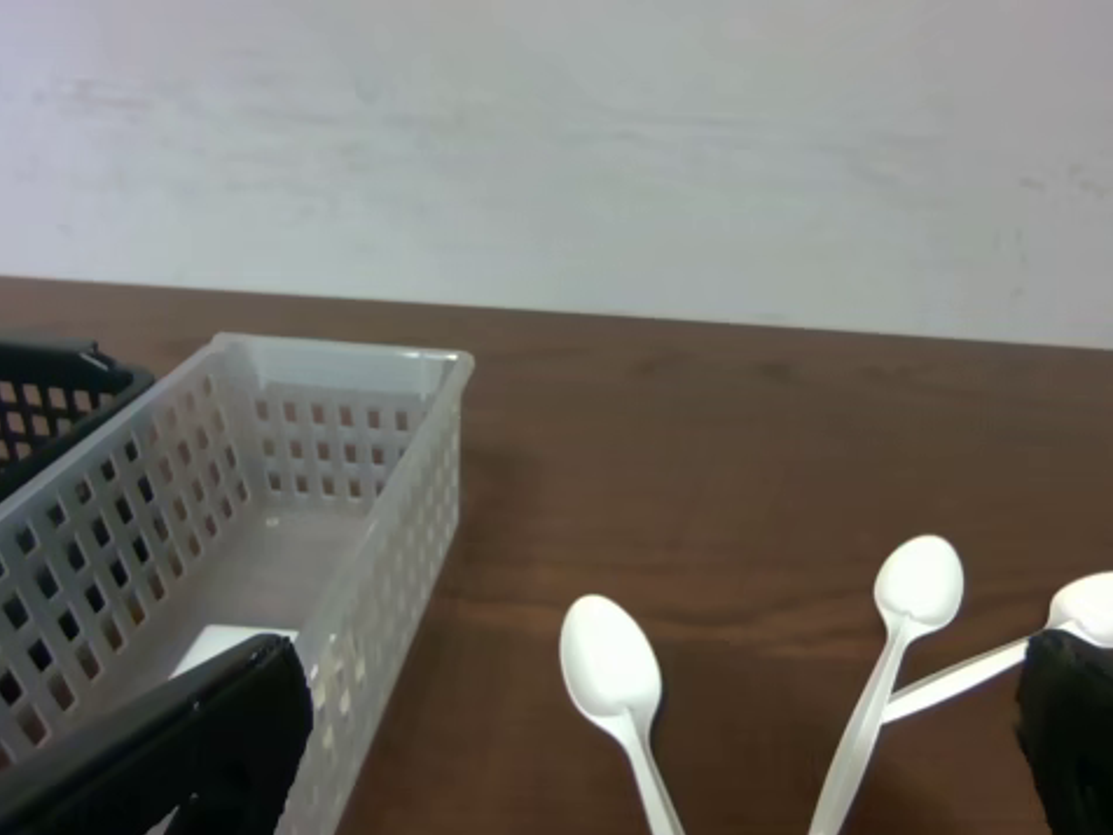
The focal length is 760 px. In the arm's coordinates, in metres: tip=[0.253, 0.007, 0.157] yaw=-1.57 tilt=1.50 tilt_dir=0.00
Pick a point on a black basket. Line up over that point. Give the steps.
Black basket: pixel (8, 398)
Going straight down, the gripper lands: below the image
Gap right in the image ≈ -0.290 m
Gap up in the image ≈ 0.233 m
Image right, in the arm's axes = (cos(yaw), sin(yaw)) = (cos(-1.57), sin(-1.57)) = (0.001, -1.000)
Image up, in the arm's axes = (-sin(yaw), cos(yaw)) = (1.000, 0.001)
Move = gap right × image right + gap up × image up = -0.290 × (0.001, -1.000) + 0.233 × (1.000, 0.001) = (0.233, 0.290) m
Goal = tip + move = (0.253, 0.007) + (0.233, 0.290) = (0.486, 0.297) m
Distance to move = √(0.233² + 0.290²) = 0.372 m
Already lined up (within 0.02 m)? 0.372 ≥ 0.02, so no
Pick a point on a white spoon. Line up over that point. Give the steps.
White spoon: pixel (611, 670)
Going straight down, the gripper lands: below the image
Gap right in the image ≈ -0.010 m
Gap up in the image ≈ 0.144 m
Image right, in the arm's axes = (cos(yaw), sin(yaw)) = (cos(-1.57), sin(-1.57)) = (0.001, -1.000)
Image up, in the arm's axes = (-sin(yaw), cos(yaw)) = (1.000, 0.001)
Move = gap right × image right + gap up × image up = -0.010 × (0.001, -1.000) + 0.144 × (1.000, 0.001) = (0.144, 0.010) m
Goal = tip + move = (0.253, 0.007) + (0.144, 0.010) = (0.397, 0.017) m
Distance to move = √(0.144² + 0.010²) = 0.144 m
Already lined up (within 0.02 m)? 0.144 ≥ 0.02, so no
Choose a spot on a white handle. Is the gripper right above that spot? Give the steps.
White handle: pixel (854, 749)
Going straight down, the gripper lands: below the image
Gap right in the image ≈ 0.082 m
Gap up in the image ≈ 0.122 m
Image right, in the arm's axes = (cos(yaw), sin(yaw)) = (cos(-1.57), sin(-1.57)) = (0.001, -1.000)
Image up, in the arm's axes = (-sin(yaw), cos(yaw)) = (1.000, 0.001)
Move = gap right × image right + gap up × image up = 0.082 × (0.001, -1.000) + 0.122 × (1.000, 0.001) = (0.122, -0.082) m
Goal = tip + move = (0.253, 0.007) + (0.122, -0.082) = (0.375, -0.075) m
Distance to move = √(0.122² + (-0.082)²) = 0.147 m
Lined up (within 0.02 m)? 0.147 ≥ 0.02, so no
